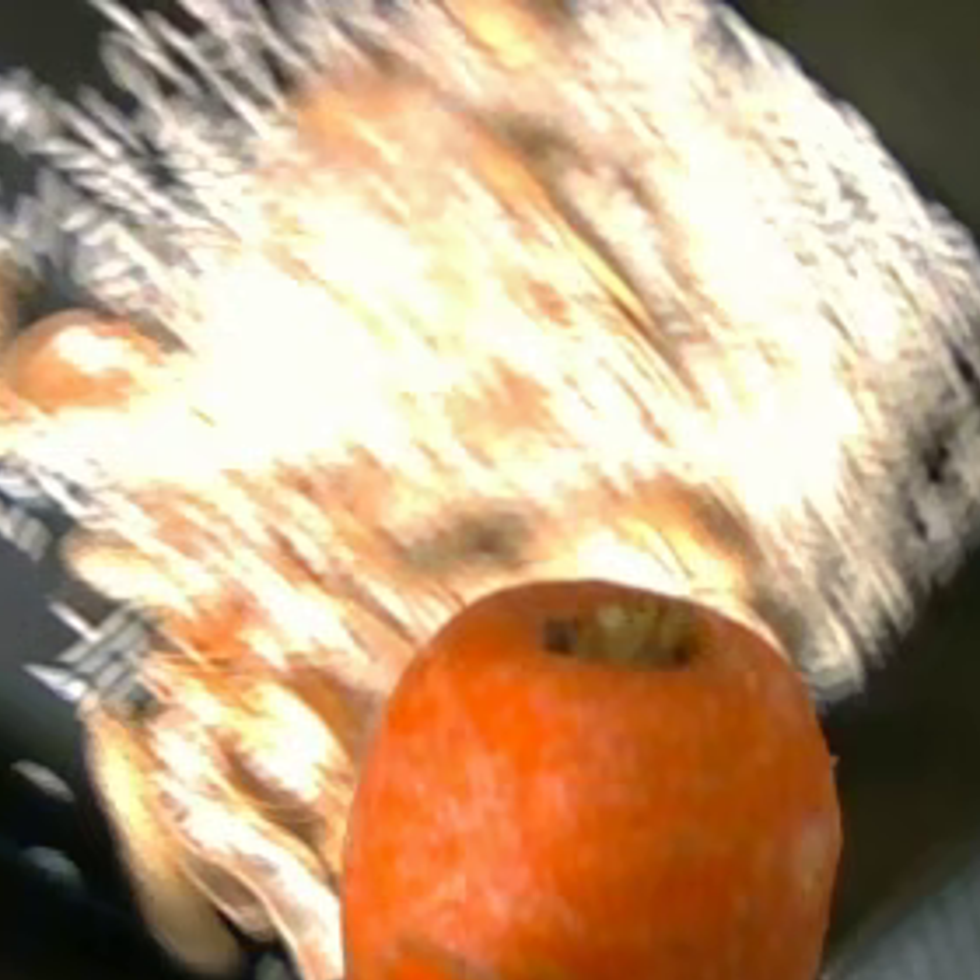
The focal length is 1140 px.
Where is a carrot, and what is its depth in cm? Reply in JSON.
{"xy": [596, 820], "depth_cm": 6.9}
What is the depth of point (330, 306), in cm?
15.3
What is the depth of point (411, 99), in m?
0.151
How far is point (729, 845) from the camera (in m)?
0.071
